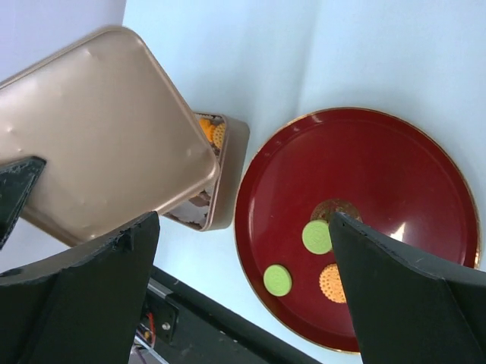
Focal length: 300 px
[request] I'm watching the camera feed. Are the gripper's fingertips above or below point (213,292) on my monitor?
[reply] Above
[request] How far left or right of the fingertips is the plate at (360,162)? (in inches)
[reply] 5.7 right
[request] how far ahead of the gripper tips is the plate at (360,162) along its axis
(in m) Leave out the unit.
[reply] 0.176
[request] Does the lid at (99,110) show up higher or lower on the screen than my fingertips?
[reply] Higher
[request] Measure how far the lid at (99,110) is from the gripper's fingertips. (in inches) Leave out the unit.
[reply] 7.4
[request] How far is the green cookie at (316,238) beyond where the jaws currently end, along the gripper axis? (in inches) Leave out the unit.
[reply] 4.4
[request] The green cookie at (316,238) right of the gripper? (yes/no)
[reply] Yes
